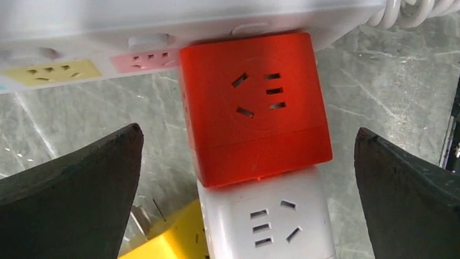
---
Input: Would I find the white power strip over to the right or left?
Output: left
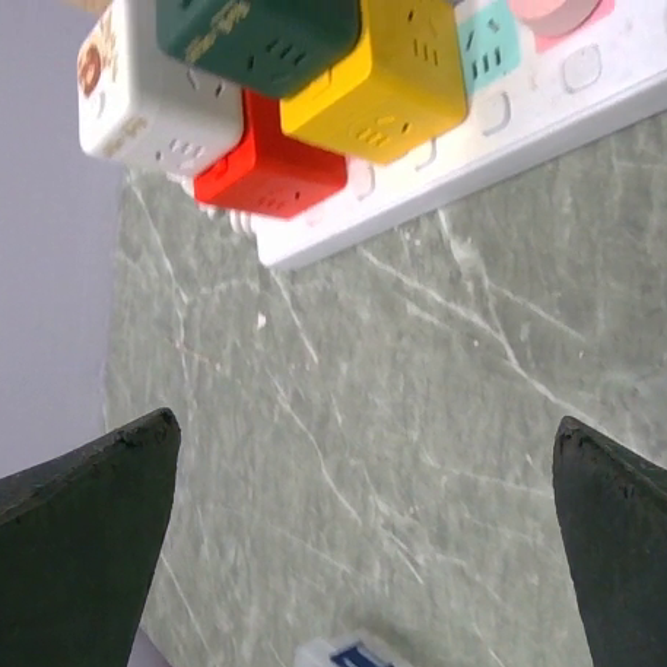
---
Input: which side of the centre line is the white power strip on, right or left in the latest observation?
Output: right
